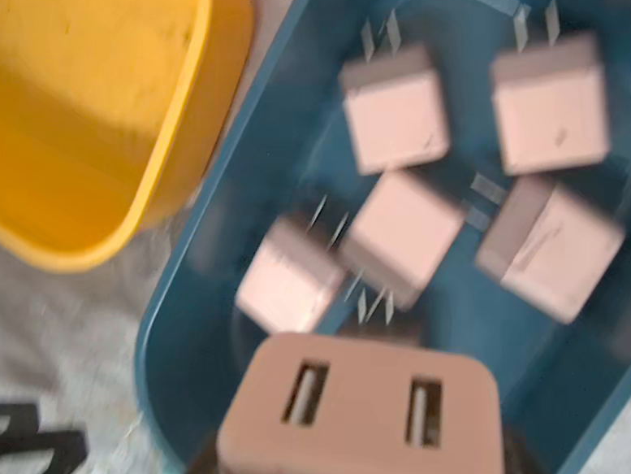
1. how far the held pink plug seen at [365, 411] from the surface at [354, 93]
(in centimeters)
roughly 17.2cm
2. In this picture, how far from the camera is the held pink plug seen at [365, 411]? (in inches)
Its depth is about 3.3in.
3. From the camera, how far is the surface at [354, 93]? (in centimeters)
Roughly 23.4cm.
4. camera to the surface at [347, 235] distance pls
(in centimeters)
Looks like 27.2cm.
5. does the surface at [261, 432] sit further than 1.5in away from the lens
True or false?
true
